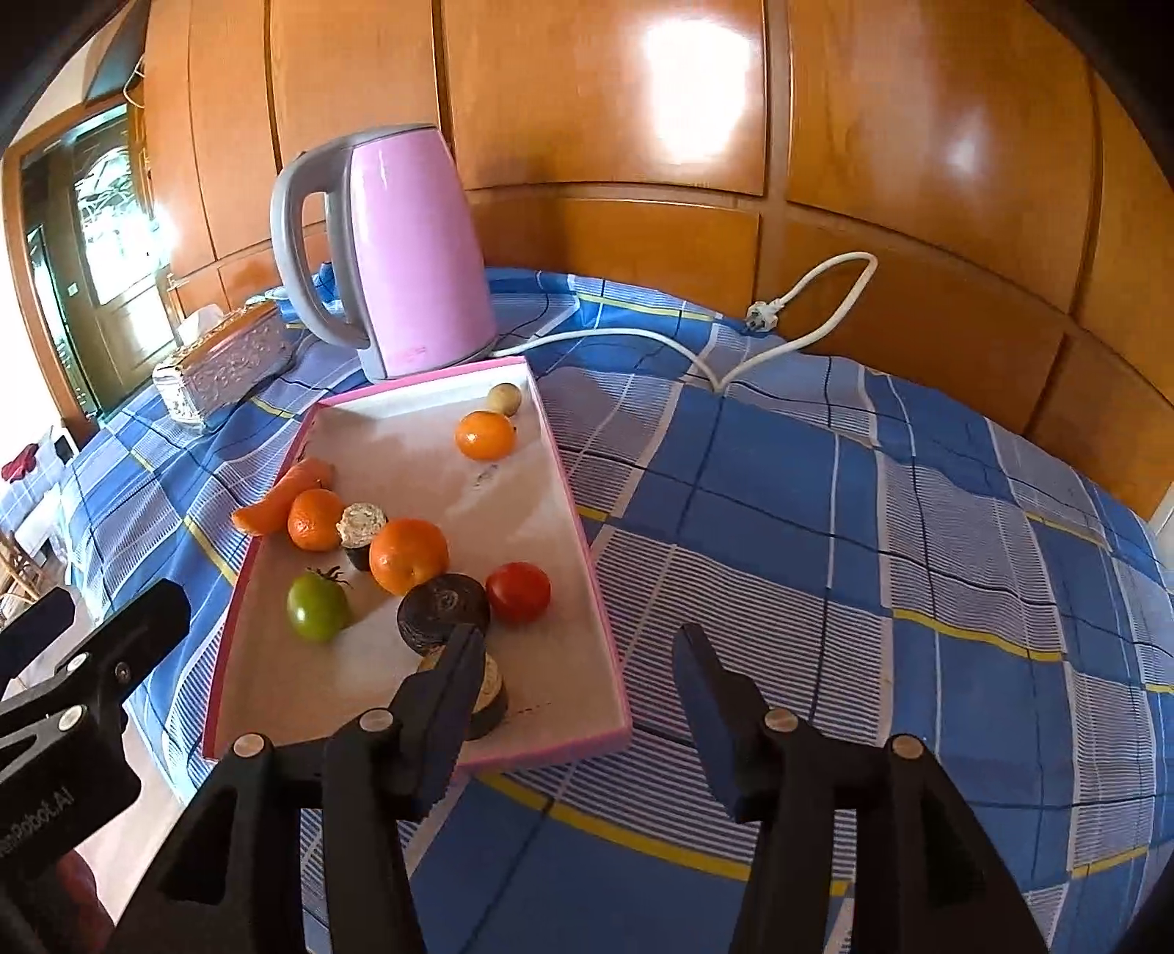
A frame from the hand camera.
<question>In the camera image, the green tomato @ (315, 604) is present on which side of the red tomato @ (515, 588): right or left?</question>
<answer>Left</answer>
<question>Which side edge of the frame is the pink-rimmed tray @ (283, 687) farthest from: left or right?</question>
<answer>Right</answer>
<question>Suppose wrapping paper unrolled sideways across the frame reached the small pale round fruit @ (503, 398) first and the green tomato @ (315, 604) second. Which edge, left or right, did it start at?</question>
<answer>Right</answer>
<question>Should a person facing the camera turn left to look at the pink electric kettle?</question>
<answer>No</answer>
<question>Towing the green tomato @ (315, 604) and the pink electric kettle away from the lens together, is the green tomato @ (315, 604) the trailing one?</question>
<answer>Yes</answer>
